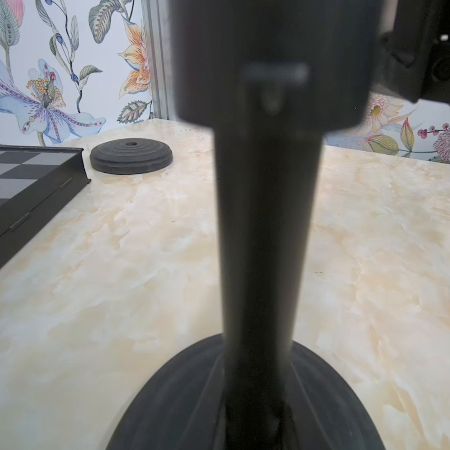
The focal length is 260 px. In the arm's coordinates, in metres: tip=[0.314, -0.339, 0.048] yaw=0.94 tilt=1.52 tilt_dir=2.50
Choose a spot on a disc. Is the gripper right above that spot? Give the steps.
Disc: pixel (130, 155)
Spot straight below the gripper: (248, 433)
Offset right in the image ≈ -0.165 m
Offset up in the image ≈ 0.292 m
Image right, in the arm's axes = (cos(yaw), sin(yaw)) = (cos(0.94), sin(0.94)) = (0.590, 0.808)
Image up, in the arm's axes = (-sin(yaw), cos(yaw)) = (-0.808, 0.590)
Move = offset right × image right + offset up × image up = -0.165 × (0.590, 0.808) + 0.292 × (-0.808, 0.590) = (-0.333, 0.039) m
New position = tip + move = (0.314, -0.339) + (-0.333, 0.039) = (-0.019, -0.300) m
Length of the move = √((-0.333)² + 0.039²) = 0.335 m
Lined up (within 0.02 m)? 0.335 ≥ 0.02, so no
